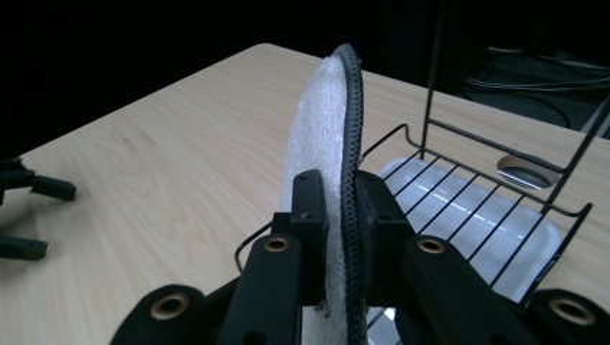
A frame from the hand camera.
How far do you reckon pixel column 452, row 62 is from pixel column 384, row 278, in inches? around 56.9 in
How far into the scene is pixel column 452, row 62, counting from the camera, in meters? around 1.298 m
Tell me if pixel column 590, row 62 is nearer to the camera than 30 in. no
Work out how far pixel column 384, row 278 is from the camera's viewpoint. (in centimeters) around 7.5 cm
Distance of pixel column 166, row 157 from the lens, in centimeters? around 40.2 cm
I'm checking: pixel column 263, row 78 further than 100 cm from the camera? no
